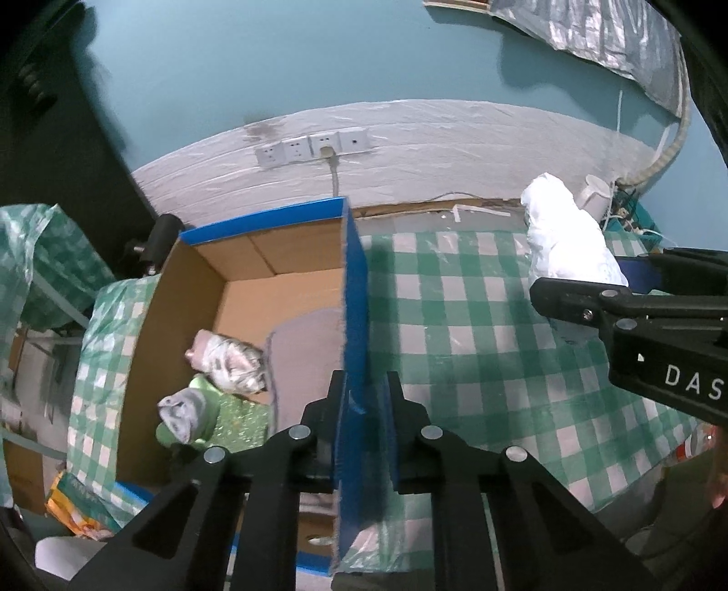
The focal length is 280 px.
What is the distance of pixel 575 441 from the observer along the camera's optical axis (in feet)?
0.73

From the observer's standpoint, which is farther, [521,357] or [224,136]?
[224,136]

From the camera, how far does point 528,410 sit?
0.840 feet

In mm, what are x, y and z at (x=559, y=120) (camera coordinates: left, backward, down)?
(-639, -579, -603)

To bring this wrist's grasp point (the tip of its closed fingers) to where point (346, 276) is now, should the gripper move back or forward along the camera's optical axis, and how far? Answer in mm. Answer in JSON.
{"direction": "forward", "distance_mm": 80}

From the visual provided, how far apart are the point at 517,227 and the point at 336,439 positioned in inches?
40.45

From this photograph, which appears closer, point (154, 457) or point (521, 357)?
point (154, 457)

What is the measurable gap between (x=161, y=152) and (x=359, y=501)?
3.349ft

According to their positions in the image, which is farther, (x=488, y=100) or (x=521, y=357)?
(x=488, y=100)

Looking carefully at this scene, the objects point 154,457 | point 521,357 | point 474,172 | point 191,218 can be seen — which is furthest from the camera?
point 191,218

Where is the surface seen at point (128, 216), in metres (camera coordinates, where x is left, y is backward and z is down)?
(0.812, -0.682, -0.314)

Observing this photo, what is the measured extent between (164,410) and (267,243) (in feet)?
0.73

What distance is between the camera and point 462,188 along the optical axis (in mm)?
869

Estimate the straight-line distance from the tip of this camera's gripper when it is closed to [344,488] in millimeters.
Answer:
82

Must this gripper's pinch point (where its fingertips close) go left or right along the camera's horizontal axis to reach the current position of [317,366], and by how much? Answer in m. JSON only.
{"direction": "left", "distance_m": 0.042}

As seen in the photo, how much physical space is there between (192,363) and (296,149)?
686 millimetres

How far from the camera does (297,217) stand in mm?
271

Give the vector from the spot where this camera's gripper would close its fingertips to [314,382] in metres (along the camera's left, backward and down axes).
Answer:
(0.043, -0.118, 0.036)

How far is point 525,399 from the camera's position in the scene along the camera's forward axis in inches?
10.38

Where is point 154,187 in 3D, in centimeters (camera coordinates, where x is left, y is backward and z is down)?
(74.4, -72.8, -42.7)

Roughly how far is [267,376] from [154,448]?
0.529 ft

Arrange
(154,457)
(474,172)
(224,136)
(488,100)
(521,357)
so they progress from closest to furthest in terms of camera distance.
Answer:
(154,457)
(521,357)
(488,100)
(224,136)
(474,172)

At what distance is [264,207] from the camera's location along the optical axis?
897 mm

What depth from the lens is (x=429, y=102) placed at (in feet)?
1.98

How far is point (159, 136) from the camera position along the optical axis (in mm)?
575

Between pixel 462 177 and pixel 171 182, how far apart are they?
100.3 centimetres

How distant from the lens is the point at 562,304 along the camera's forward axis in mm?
104
